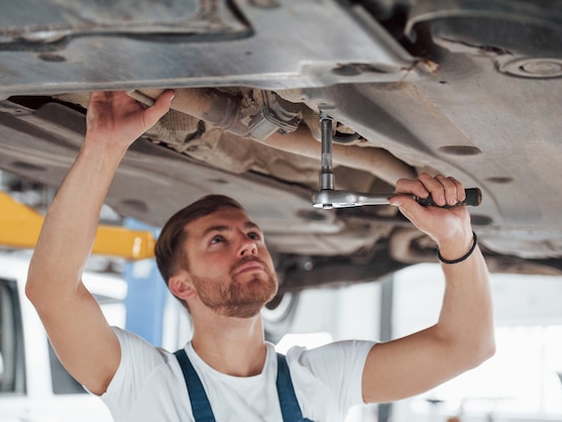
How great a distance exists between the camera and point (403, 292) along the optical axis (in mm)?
11568

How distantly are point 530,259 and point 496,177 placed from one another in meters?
0.95

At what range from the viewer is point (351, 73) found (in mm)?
982

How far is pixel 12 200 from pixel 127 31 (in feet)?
11.6

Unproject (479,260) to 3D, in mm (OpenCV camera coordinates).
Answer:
(436, 110, 1724)

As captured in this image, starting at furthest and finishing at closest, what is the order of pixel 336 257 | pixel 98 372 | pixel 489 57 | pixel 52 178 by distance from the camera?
pixel 336 257, pixel 52 178, pixel 98 372, pixel 489 57

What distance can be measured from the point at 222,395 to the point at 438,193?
0.65 m

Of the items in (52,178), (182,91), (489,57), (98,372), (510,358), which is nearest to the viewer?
(489,57)

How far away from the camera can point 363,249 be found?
273 cm

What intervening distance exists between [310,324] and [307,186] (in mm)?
10794

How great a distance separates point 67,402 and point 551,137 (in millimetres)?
2944

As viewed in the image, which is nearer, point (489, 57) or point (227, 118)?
point (489, 57)

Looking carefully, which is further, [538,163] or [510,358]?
[510,358]

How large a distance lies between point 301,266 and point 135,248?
6.43 ft

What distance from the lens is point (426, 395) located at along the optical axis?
377 inches

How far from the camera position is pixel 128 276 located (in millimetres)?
4806

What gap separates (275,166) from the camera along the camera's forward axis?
79.1 inches

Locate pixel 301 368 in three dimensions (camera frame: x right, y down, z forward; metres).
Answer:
(0.05, 0.37, 1.82)

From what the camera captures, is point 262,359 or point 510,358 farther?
point 510,358

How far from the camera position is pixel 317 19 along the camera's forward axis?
2.77 ft

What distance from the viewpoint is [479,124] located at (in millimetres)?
1219

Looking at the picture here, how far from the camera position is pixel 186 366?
1744 millimetres

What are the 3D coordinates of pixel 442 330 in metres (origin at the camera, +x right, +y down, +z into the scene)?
(0.37, 0.27, 1.78)
